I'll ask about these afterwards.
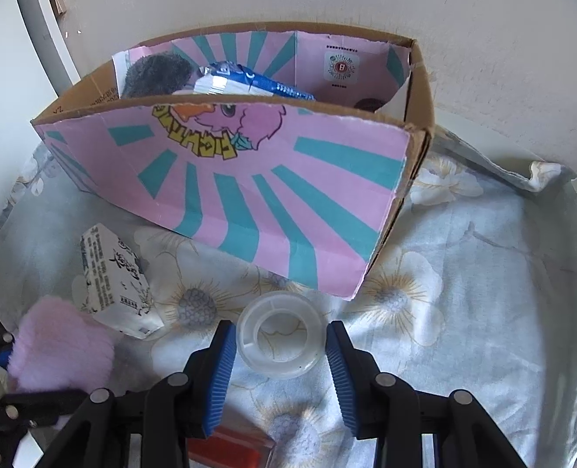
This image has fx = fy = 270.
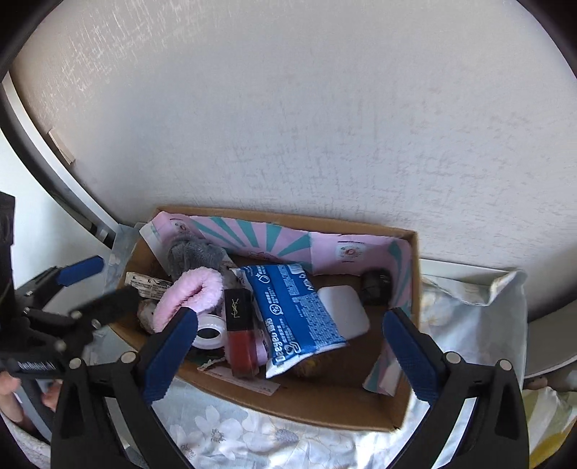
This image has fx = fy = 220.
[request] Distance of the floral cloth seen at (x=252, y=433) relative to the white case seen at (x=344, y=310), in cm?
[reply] approximately 20.0 cm
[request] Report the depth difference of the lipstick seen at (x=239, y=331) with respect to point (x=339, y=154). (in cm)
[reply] approximately 5.7 cm
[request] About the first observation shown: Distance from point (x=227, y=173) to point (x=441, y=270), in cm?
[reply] approximately 14.4 cm
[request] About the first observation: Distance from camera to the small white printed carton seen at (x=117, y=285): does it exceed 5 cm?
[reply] yes
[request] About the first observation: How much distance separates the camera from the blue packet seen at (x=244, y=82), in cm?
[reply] approximately 13.0 cm
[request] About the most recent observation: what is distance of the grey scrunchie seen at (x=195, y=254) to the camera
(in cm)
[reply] approximately 26.5 cm
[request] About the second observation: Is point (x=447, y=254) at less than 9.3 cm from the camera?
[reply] no
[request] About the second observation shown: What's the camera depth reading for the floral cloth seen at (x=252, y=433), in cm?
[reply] approximately 20.3 cm
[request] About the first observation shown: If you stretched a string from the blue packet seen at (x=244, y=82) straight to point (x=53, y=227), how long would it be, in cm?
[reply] approximately 24.9 cm
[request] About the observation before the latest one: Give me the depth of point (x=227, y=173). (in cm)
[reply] approximately 12.1 cm
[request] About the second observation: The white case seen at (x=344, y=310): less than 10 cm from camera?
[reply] no
